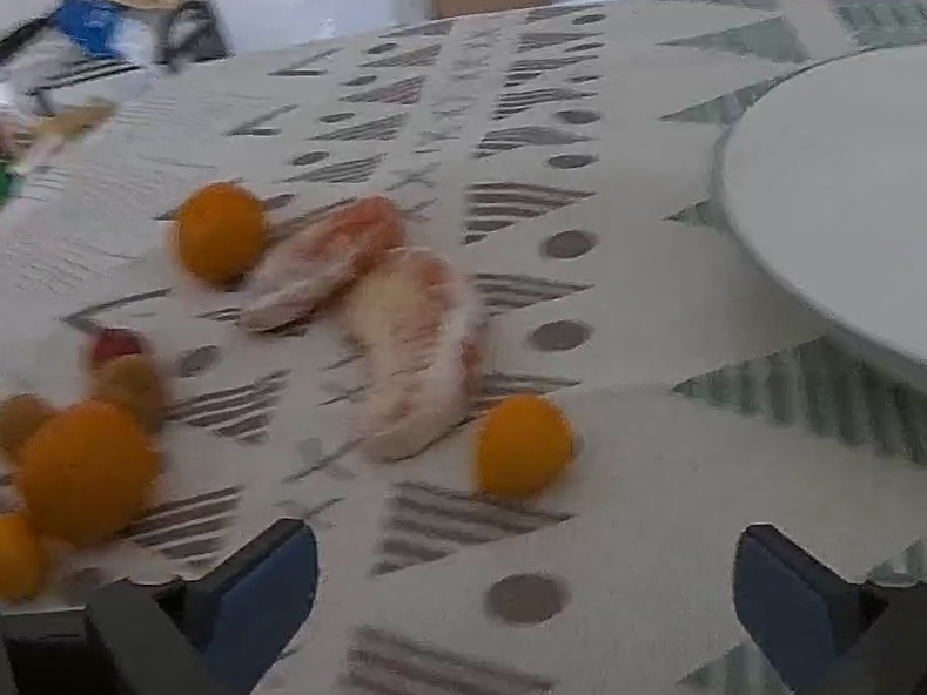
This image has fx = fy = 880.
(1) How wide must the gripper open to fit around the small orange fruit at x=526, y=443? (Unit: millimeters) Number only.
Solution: 24
